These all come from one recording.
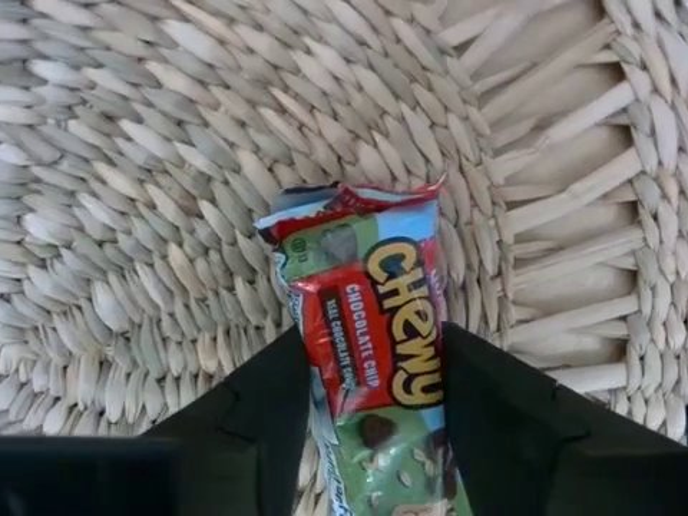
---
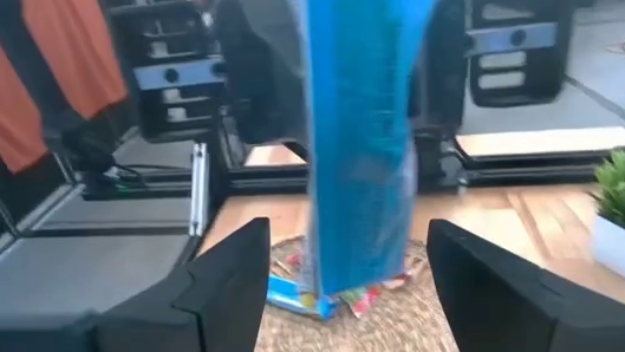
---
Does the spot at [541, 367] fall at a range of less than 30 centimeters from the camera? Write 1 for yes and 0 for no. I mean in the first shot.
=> 1
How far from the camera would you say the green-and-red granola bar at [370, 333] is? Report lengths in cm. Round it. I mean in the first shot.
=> 9 centimeters.
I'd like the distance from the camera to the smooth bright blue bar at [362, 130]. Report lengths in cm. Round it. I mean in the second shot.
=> 9 centimeters.
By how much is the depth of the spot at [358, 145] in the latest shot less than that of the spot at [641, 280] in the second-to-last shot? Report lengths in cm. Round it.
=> 2 centimeters.
